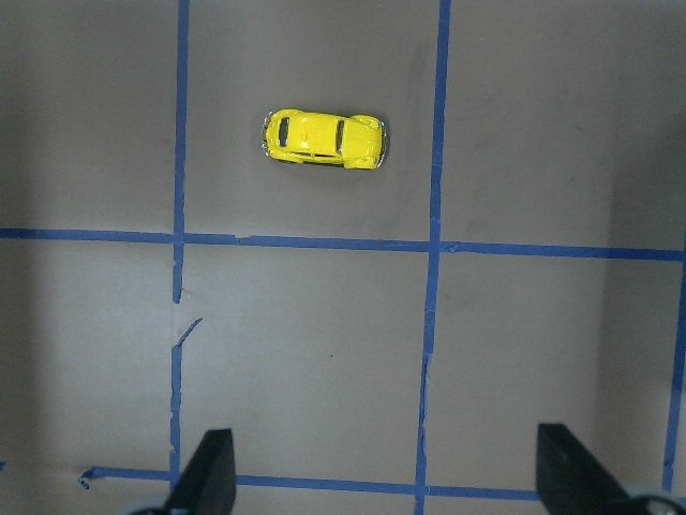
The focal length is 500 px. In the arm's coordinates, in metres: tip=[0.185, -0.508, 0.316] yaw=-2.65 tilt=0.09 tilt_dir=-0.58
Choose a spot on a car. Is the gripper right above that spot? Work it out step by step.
Car: at (296, 136)
Where the gripper would land: (374, 314)
Gap right in the picture ≈ -0.067 m
Gap up in the picture ≈ 0.163 m
Picture right, in the arm's axes = (cos(yaw), sin(yaw)) = (cos(-2.65), sin(-2.65)) = (-0.882, -0.472)
Picture up, in the arm's axes = (-sin(yaw), cos(yaw)) = (0.472, -0.882)
Move = gap right · picture right + gap up · picture up = -0.067 · (-0.882, -0.472) + 0.163 · (0.472, -0.882) = (0.136, -0.112) m
New position = tip + move = (0.185, -0.508) + (0.136, -0.112) = (0.321, -0.620) m
Distance to move = √(0.136² + (-0.112)²) = 0.176 m
Lined up (within 0.02 m)? 0.176 ≥ 0.02, so no
